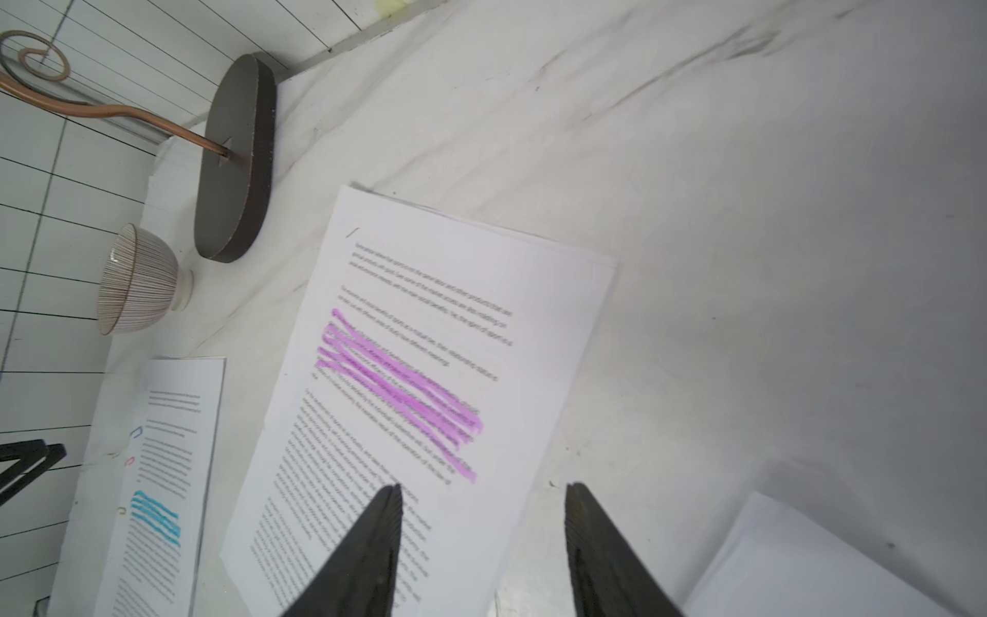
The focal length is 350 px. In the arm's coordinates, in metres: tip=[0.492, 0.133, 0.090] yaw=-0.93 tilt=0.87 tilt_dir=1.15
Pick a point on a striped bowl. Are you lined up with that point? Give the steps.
Striped bowl: pixel (145, 286)
Spot straight below the gripper: (561, 468)
Offset right in the picture ≈ -0.410 m
Offset up in the picture ≈ 0.135 m
Picture right, in the arm's axes = (cos(yaw), sin(yaw)) = (cos(-0.93), sin(-0.93)) = (0.598, -0.802)
Picture up, in the arm's axes = (-sin(yaw), cos(yaw)) = (0.802, 0.598)
Move = offset right × picture right + offset up × picture up = -0.410 × (0.598, -0.802) + 0.135 × (0.802, 0.598) = (-0.137, 0.410) m
New position = tip + move = (0.492, 0.133) + (-0.137, 0.410) = (0.355, 0.543) m
Length of the move = √((-0.137)² + 0.410²) = 0.432 m
Lined up (within 0.02 m)? 0.432 ≥ 0.02, so no
